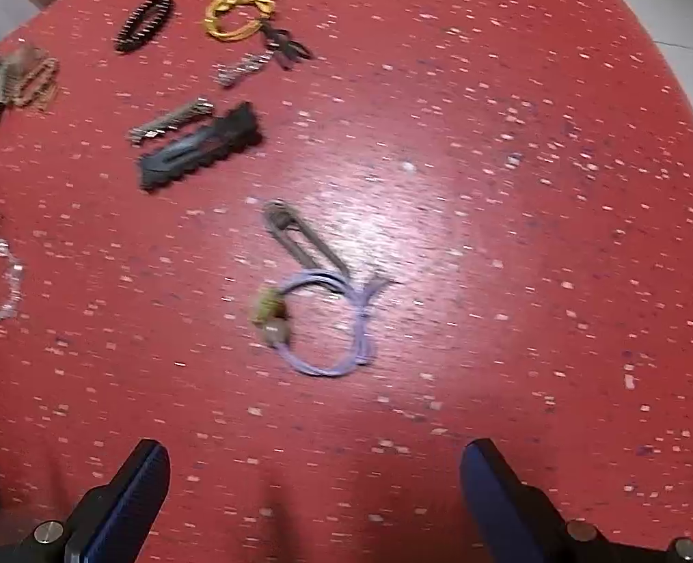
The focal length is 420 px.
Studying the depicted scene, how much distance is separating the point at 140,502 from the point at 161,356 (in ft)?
0.462

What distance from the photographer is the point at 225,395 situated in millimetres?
200

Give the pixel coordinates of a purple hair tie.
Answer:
(324, 325)

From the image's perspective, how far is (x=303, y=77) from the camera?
9.41 inches

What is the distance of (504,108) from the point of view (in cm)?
21.5

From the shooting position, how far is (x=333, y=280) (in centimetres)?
20.2

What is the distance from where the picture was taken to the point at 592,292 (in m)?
0.186

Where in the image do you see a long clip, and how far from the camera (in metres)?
(300,236), 0.213 metres

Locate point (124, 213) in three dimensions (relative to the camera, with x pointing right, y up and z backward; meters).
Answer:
(-0.137, 0.046, -0.236)

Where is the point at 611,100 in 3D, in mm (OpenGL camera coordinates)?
(166, 118, -208)

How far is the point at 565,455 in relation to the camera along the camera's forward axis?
6.69 inches

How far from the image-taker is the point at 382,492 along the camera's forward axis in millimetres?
179

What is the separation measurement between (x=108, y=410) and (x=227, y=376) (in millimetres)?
83

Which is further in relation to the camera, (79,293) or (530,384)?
(79,293)

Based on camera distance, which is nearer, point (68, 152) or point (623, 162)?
point (623, 162)

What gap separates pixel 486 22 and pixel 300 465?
0.955ft

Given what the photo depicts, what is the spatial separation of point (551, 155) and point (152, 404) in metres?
0.258

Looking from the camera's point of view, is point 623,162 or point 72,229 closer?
point 623,162

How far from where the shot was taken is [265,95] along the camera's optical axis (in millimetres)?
240
